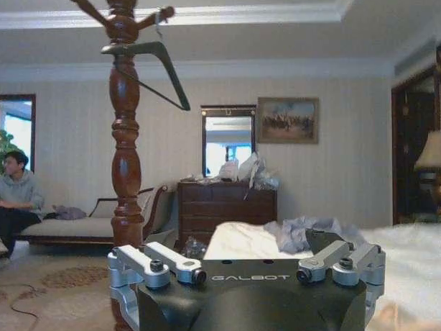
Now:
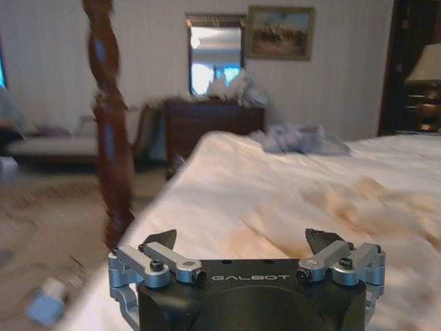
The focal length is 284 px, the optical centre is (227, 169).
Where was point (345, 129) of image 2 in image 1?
[359, 209]
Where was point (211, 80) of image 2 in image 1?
[224, 163]
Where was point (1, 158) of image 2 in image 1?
[16, 242]
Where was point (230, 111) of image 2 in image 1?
[241, 192]
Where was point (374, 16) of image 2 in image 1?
[375, 105]
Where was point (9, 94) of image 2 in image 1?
[34, 177]
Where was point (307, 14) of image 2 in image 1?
[312, 104]
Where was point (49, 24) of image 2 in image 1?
[79, 115]
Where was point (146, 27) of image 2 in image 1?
[164, 117]
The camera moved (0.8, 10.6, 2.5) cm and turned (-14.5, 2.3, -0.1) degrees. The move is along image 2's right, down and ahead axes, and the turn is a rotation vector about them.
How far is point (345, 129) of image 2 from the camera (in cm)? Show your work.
In image 1: (359, 209)
Lens distortion: small
With the camera's turn undone = (359, 209) rotated by (14.5, -2.3, 0.1) degrees = (345, 137)
Parallax in y = 137 - 129 = 8 px, too small to triangulate
Estimated depth ≈ 376.4 cm
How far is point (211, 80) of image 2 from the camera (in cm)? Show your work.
In image 1: (224, 163)
Lens distortion: small
With the camera's turn undone = (224, 163) rotated by (14.5, -2.3, 0.1) degrees = (212, 89)
Parallax in y = 89 - 80 = 9 px, too small to triangulate
Estimated depth ≈ 336.6 cm
